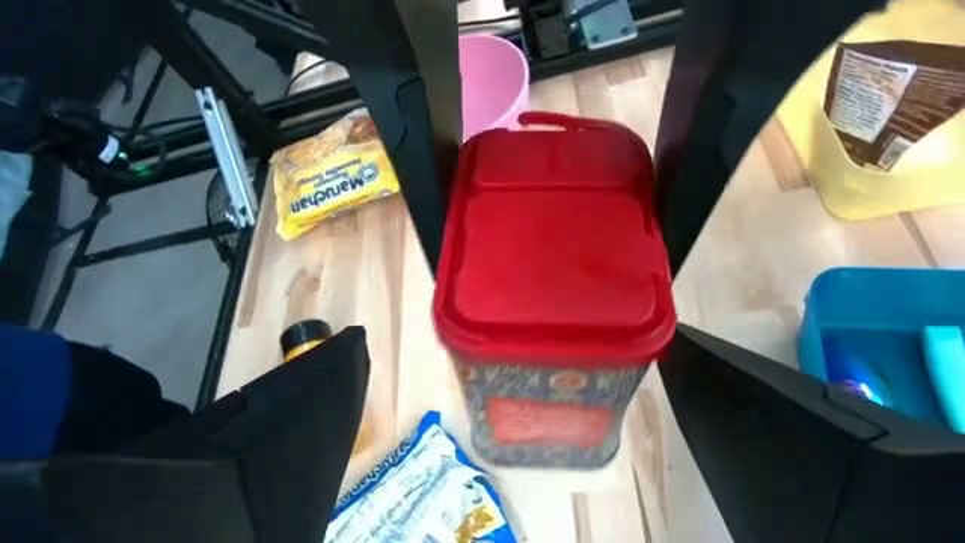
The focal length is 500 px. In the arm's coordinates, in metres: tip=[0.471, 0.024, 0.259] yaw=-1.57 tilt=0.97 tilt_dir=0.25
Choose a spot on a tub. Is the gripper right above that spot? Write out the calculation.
Tub: pixel (551, 302)
Spot straight below the gripper: (528, 352)
Offset right in the image ~ 0.009 m
Offset up in the image ~ 0.001 m
Image right, in the arm's axes = (cos(yaw), sin(yaw)) = (cos(-1.57), sin(-1.57)) = (0.001, -1.000)
Image up, in the arm's axes = (-sin(yaw), cos(yaw)) = (1.000, 0.001)
Move = offset right * image right + offset up * image up = 0.009 * (0.001, -1.000) + 0.001 * (1.000, 0.001) = (0.001, -0.009) m
Goal = tip + move = (0.471, 0.024) + (0.001, -0.009) = (0.472, 0.015) m
Length of the move = sqrt(0.001**2 + (-0.009)**2) = 0.009 m
Lined up (within 0.02 m)? 0.009 < 0.02, so yes
